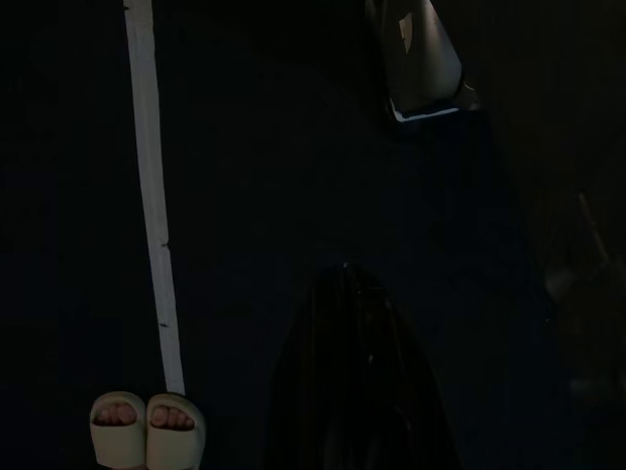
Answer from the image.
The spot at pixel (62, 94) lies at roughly 0.52 metres from the camera.
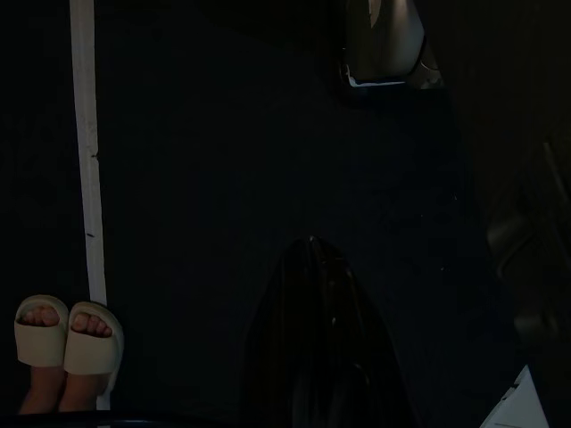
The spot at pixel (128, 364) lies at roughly 0.78 metres from the camera.
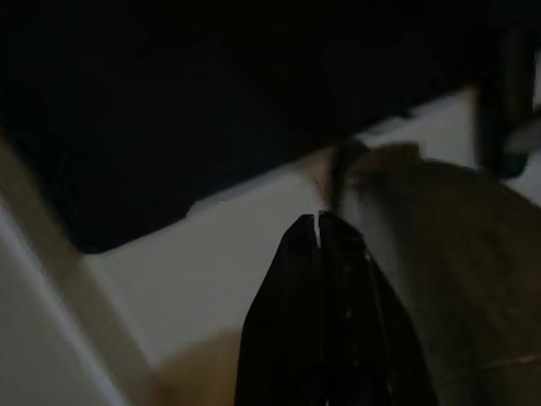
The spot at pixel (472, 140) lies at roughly 0.60 metres from the camera.
